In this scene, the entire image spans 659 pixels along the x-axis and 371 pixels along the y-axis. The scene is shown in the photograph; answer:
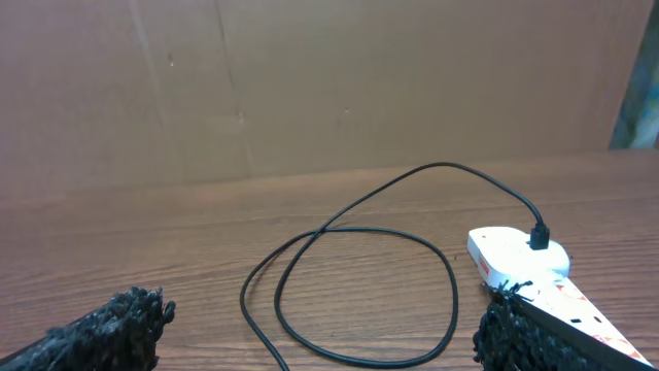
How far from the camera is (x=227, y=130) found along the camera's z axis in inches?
24.36

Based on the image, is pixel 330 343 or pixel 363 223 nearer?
pixel 330 343

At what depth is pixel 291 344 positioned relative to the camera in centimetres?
30.1

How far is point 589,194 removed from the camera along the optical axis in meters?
0.478

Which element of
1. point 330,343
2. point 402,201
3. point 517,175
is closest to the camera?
point 330,343

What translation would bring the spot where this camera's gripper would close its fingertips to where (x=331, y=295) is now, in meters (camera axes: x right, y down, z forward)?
(0.005, 0.082, 0.255)

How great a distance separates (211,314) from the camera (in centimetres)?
34.2

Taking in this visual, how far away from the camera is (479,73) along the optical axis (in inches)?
22.16

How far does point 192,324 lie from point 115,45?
0.489 metres

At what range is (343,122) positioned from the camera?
1.991 feet

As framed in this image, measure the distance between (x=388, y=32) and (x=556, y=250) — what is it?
406 mm

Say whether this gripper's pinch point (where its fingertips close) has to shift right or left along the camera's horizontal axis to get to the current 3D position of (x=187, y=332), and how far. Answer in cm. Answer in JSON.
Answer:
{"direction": "left", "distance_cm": 13.5}

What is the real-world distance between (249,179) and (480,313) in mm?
464

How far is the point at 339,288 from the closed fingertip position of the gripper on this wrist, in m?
0.275

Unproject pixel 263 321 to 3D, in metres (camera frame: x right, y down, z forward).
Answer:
(-0.063, 0.135, 0.329)

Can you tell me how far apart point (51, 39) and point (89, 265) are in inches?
15.59

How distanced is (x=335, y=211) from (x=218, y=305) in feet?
0.708

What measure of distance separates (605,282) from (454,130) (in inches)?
13.53

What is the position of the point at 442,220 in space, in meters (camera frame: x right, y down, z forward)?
(0.158, 0.049, 0.455)

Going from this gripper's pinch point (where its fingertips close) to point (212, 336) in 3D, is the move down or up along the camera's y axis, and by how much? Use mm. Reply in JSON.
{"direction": "down", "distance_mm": 110}

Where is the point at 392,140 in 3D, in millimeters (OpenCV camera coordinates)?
(122, -80, 618)

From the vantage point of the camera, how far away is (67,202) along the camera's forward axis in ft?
2.091

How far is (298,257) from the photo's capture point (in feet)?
1.351

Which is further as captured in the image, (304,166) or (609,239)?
(304,166)

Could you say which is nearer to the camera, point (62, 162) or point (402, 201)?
point (402, 201)

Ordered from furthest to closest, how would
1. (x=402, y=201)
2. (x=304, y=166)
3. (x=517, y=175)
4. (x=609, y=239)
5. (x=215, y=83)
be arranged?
(x=304, y=166), (x=215, y=83), (x=517, y=175), (x=402, y=201), (x=609, y=239)

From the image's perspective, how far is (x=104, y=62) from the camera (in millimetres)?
570
